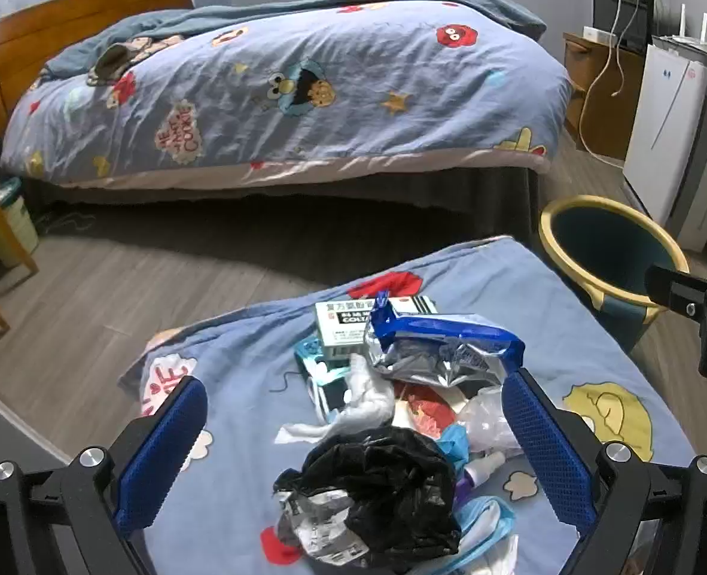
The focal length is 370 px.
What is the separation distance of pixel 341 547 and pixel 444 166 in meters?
0.541

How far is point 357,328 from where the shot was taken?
14.18 inches

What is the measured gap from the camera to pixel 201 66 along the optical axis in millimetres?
686

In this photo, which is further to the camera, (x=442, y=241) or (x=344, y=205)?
(x=344, y=205)

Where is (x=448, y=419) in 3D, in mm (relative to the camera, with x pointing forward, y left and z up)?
(297, -82, -115)

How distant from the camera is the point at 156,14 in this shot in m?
1.134

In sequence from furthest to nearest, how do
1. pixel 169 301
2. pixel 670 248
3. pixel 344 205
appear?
pixel 344 205, pixel 169 301, pixel 670 248

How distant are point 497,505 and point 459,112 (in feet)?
1.784

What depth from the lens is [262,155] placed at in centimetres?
71.9

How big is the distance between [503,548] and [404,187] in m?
0.633

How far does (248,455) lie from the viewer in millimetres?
300

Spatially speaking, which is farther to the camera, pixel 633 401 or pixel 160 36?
pixel 160 36

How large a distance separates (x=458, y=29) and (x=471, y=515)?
2.322 feet

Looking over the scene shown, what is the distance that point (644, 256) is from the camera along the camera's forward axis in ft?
1.607

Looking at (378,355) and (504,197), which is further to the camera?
(504,197)

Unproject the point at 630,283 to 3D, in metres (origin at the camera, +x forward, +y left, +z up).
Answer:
(0.532, -0.503, 0.002)

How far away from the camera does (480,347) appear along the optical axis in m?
0.301

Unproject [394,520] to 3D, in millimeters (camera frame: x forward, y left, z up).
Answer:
(191, -25, -143)

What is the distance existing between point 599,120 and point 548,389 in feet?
4.665

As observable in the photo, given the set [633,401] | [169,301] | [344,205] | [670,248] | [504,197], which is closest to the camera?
[633,401]

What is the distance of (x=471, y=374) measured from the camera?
308 millimetres

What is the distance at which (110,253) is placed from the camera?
0.952 meters

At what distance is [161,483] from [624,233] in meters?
0.698
